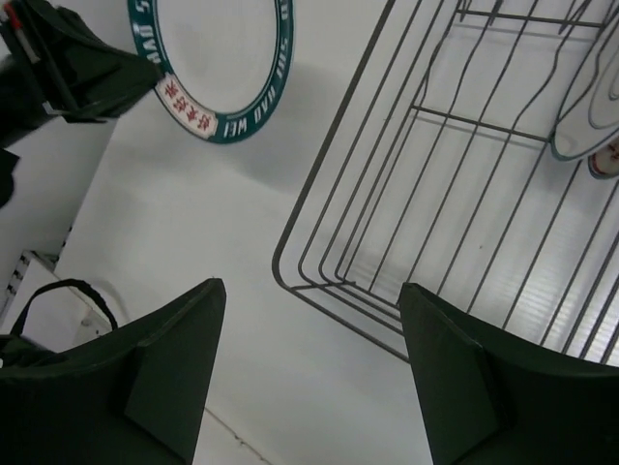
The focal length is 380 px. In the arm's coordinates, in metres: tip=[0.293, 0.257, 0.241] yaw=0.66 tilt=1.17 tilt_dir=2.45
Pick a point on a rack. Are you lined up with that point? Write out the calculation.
Rack: pixel (437, 188)
Where the gripper would land if lowered straight down: (433, 319)
Gap right in the image ≈ 0.017 m
Gap up in the image ≈ 0.129 m
Image right, in the arm's axes = (cos(yaw), sin(yaw)) = (cos(0.66), sin(0.66)) = (0.790, 0.613)
Image up, in the arm's axes = (-sin(yaw), cos(yaw)) = (-0.613, 0.790)
Move = gap right · image right + gap up · image up = 0.017 · (0.790, 0.613) + 0.129 · (-0.613, 0.790) = (-0.066, 0.112) m
New position = tip + move = (0.293, 0.257) + (-0.066, 0.112) = (0.227, 0.369) m
Length of the move = √((-0.066)² + 0.112²) = 0.130 m
Lined up (within 0.02 m)? 0.130 ≥ 0.02, so no
